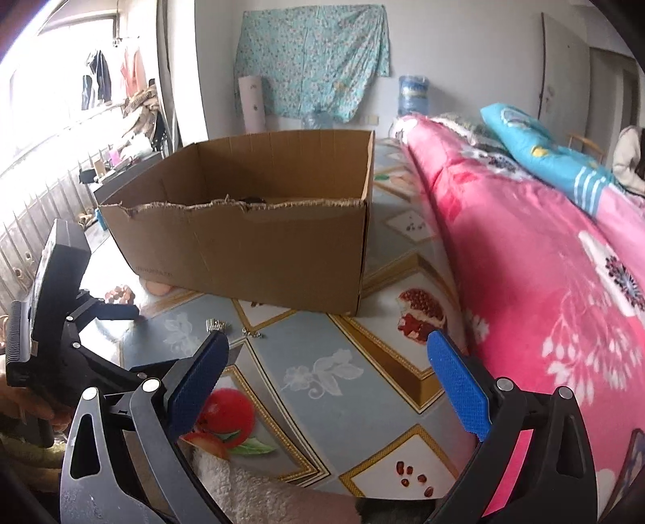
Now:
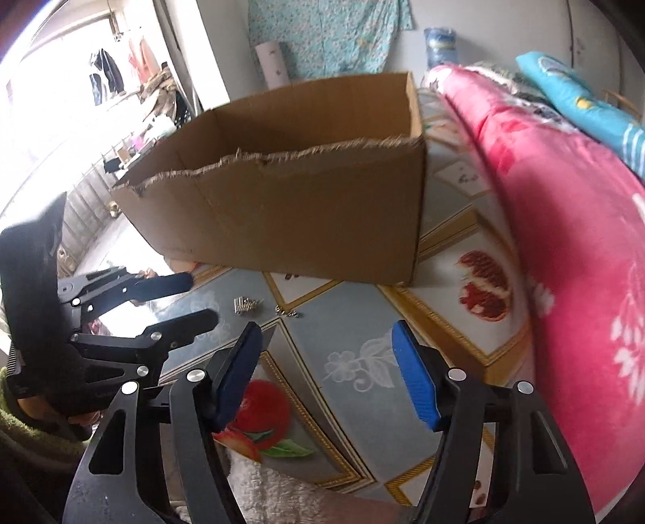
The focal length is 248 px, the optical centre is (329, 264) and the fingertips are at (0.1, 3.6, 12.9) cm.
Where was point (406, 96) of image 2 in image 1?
[366, 153]
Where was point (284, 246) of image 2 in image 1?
[253, 277]
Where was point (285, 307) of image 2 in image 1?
[251, 329]
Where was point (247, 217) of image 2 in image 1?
[226, 251]
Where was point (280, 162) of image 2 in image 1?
[259, 210]
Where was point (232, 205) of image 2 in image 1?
[215, 239]
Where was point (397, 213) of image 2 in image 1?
[344, 256]
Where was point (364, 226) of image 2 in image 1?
[319, 265]
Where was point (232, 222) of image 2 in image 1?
[212, 253]
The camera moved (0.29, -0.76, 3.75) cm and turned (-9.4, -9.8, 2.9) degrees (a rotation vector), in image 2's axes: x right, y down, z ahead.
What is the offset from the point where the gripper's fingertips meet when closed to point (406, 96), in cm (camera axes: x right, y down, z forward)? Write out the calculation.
Match in image 1: (366, 153)
Lens distortion: too large to triangulate
Estimated depth: about 23.0 cm
Right of the camera: about 8.9 cm
Down from the camera: about -19.6 cm
From the fingertips = (right, down, depth) - fingertips = (8.9, -19.6, 23.0) - (0.1, 3.6, 12.9) = (8.8, -23.2, 10.1) cm
Between the fingers? no
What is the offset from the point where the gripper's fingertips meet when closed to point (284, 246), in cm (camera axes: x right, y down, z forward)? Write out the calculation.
Match in image 1: (253, 277)
Lens distortion: too large to triangulate
Estimated depth: about 17.0 cm
Right of the camera = (x - centre x) * depth / focal length = (284 - 329) * 17.0 / 248 = -3.1 cm
Down from the camera = (y - centre y) * depth / focal length = (246 - 264) * 17.0 / 248 = -1.2 cm
From the fingertips = (right, down, depth) - fingertips = (-3.1, -1.2, 17.0) - (0.1, 3.6, 12.9) = (-3.2, -4.8, 4.1) cm
Between the fingers? no
